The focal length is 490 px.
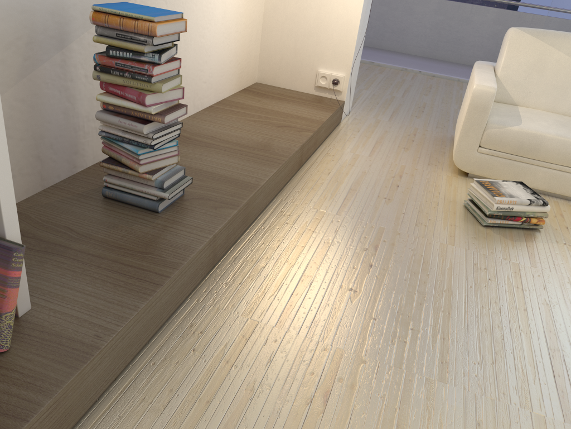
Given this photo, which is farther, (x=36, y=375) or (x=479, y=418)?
(x=479, y=418)

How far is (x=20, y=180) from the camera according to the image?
179 centimetres

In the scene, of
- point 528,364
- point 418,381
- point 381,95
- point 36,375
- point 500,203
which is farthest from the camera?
point 381,95

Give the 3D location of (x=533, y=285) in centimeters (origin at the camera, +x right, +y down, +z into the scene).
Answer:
(104, 30, 206)

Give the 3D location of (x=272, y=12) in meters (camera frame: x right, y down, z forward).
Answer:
(-0.09, -1.46, 3.57)

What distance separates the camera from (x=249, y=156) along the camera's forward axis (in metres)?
2.48

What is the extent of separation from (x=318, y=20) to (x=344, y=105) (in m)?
0.63

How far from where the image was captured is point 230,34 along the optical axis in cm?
315

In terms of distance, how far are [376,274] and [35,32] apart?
1.52 metres

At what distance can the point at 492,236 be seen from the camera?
2.41 m

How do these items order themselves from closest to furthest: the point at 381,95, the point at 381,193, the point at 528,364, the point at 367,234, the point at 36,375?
the point at 36,375
the point at 528,364
the point at 367,234
the point at 381,193
the point at 381,95

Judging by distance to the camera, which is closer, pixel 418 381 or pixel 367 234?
pixel 418 381

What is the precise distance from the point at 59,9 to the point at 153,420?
4.66 ft

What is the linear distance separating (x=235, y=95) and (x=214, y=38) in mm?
526

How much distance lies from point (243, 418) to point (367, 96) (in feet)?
12.3

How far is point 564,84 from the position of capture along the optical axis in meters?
3.17

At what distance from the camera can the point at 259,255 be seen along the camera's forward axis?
6.56ft

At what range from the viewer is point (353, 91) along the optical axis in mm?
3916

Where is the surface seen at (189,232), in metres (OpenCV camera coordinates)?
(-0.34, 0.06, 1.78)

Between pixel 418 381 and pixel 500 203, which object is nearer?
pixel 418 381

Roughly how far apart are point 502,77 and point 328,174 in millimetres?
1437

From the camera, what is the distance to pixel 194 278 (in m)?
1.71

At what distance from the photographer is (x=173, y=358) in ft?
4.77
